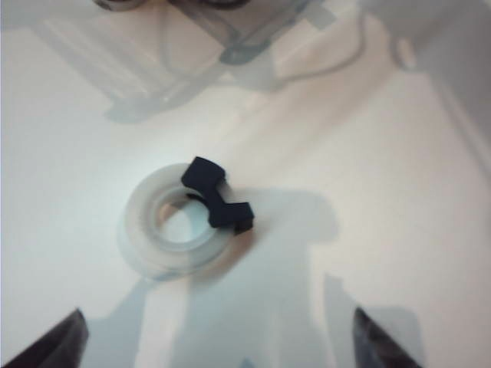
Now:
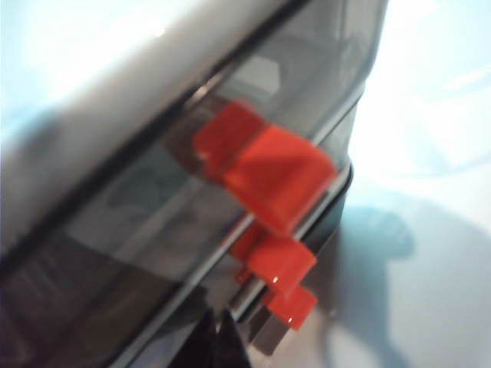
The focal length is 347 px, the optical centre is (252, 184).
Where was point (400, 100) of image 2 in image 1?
out of view
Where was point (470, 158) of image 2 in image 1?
out of view
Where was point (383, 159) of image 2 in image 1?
out of view
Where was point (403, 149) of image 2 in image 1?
out of view
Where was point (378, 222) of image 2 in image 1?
out of view
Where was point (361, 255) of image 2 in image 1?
out of view
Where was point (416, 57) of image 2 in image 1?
out of view
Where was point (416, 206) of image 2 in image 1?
out of view
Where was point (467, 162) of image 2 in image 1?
out of view
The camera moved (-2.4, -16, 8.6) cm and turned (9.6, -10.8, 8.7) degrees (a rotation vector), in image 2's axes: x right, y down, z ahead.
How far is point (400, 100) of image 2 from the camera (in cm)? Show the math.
Same point in image 1: out of view, so can't triangulate
Depth ≈ 23.2 cm
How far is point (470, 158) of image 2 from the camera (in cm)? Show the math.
Same point in image 1: out of view, so can't triangulate
Depth ≈ 20.2 cm
